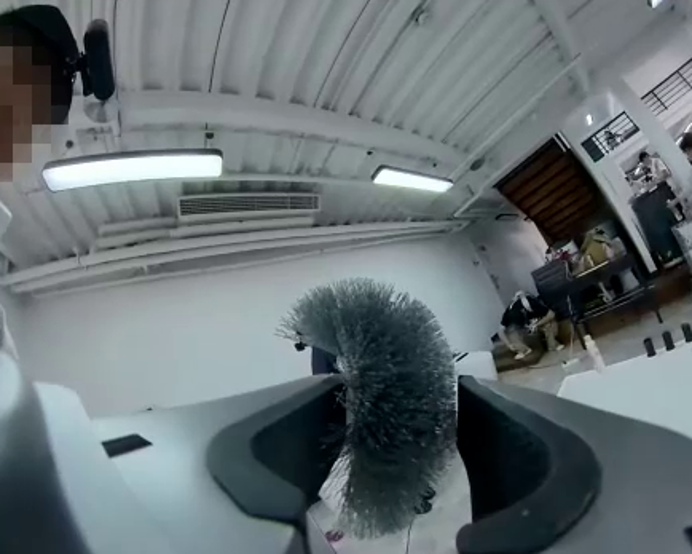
Say the depth of the spot at 180,222. Tell me briefly. Estimated at 203 cm.
Quick one: depth of the spot at 469,69? Tell me briefly. Roughly 142 cm from the viewpoint.
Along the viewing direction, how far away is the spot at 590,245? Tell me briefly. 186 cm.
distance from the spot at 546,99 to the spot at 190,291? Tell me briefly. Somewhere around 448 cm.
